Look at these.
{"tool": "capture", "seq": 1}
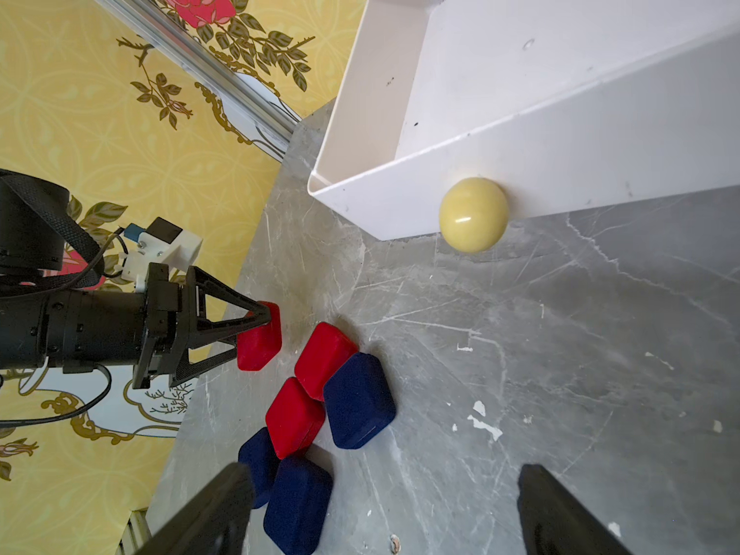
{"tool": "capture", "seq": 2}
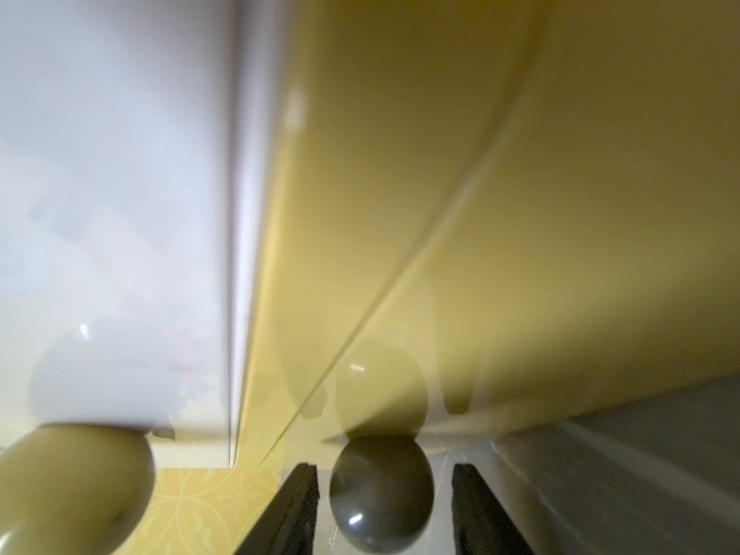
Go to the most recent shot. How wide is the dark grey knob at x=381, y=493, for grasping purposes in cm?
2.8 centimeters
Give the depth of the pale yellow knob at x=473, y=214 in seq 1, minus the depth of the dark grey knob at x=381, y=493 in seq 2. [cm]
4.6 centimeters
